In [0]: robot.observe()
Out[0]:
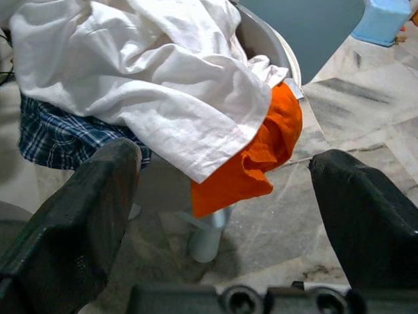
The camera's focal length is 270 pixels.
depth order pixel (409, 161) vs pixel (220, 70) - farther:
Pixel (409, 161)
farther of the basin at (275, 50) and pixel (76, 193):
The basin at (275, 50)
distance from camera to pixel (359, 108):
1.176 m
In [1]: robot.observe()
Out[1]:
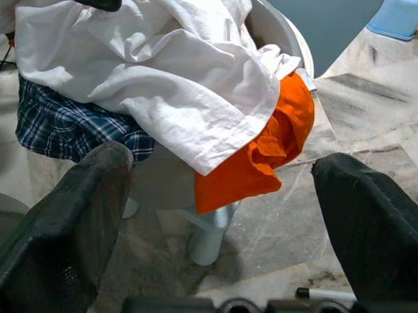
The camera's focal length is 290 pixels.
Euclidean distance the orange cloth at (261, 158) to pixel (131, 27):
0.173 m
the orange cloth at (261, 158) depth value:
0.286 m
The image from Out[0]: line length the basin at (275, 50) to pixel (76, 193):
0.392 m
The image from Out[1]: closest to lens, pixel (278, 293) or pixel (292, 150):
Pixel (292, 150)
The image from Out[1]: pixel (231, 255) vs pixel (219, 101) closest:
Pixel (219, 101)
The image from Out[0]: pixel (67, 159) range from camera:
0.279 m
